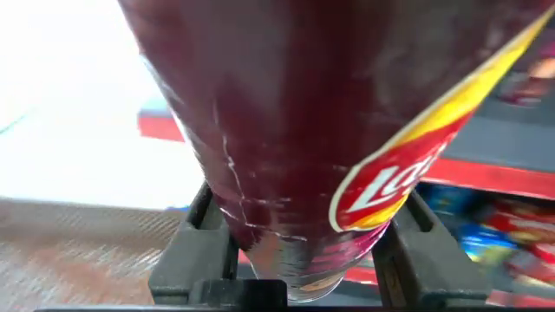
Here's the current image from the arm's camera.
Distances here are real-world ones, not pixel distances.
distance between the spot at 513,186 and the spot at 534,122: 0.181 m
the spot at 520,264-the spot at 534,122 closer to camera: The spot at 534,122
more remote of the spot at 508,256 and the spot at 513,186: The spot at 508,256
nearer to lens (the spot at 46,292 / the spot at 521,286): The spot at 46,292
